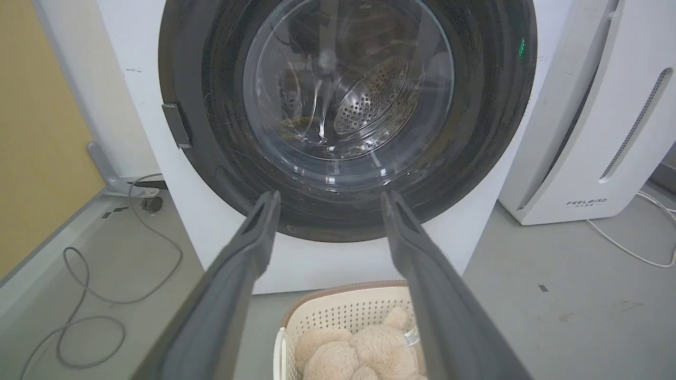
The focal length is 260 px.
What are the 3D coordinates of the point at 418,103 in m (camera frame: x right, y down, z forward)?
(0.139, -0.133, 0.425)

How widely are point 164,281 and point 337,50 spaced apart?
2.420 feet

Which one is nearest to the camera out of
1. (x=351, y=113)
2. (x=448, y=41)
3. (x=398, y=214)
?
(x=398, y=214)

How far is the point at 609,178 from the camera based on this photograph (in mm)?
716

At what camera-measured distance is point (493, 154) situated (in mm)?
396

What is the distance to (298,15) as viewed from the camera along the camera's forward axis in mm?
335

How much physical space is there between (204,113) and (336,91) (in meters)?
0.200

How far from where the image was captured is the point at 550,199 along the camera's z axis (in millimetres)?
756

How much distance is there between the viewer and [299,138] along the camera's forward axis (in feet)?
1.468

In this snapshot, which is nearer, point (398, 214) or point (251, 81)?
point (398, 214)

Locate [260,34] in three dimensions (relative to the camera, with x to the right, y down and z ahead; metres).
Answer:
(-0.099, -0.198, 0.338)

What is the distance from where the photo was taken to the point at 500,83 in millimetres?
345

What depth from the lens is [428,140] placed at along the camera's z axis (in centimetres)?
43.5

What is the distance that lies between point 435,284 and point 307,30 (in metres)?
0.379

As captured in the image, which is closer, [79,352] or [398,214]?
[398,214]

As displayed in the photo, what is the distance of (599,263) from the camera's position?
70.4 centimetres

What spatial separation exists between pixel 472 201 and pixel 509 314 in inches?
12.90

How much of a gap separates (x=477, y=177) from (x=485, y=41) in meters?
0.203

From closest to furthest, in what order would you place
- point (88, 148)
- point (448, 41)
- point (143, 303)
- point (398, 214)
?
point (398, 214)
point (448, 41)
point (143, 303)
point (88, 148)

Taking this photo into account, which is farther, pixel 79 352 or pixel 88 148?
pixel 88 148

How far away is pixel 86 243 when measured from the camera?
82.1cm

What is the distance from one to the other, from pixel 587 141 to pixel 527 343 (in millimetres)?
524

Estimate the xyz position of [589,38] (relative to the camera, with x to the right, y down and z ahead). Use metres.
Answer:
(0.583, -0.333, 0.547)
